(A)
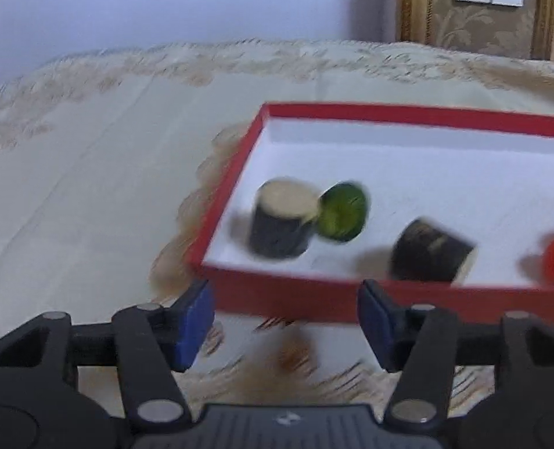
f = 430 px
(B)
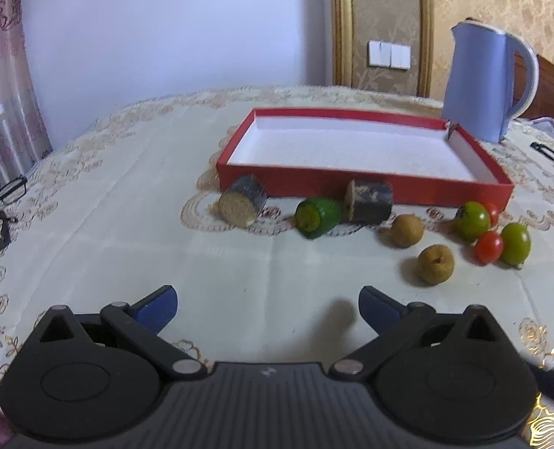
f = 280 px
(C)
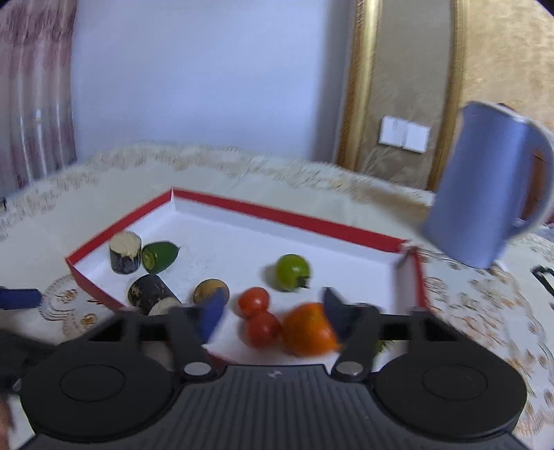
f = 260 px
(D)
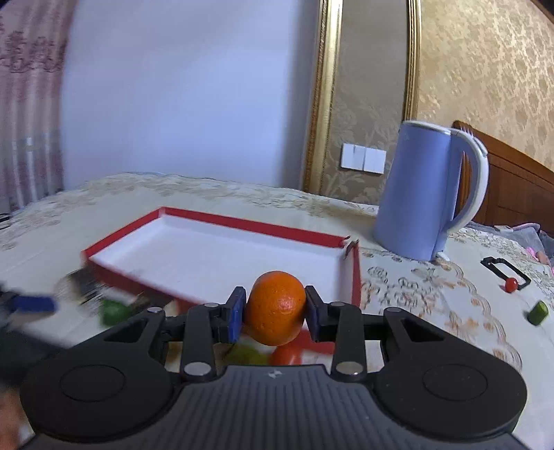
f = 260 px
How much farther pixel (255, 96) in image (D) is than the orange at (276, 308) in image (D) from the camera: 30.8 inches.
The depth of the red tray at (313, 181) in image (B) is 9.4 inches.
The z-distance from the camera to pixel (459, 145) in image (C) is 11.5 inches.
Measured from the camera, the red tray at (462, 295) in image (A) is 6.8 inches away.
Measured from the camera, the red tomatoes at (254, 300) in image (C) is 7.8 inches away.
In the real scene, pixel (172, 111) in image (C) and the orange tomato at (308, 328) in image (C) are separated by 38.1 inches, point to point.
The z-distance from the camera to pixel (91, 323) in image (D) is 8.0 inches.
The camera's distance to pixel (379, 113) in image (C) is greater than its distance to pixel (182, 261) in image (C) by 18.2 inches.
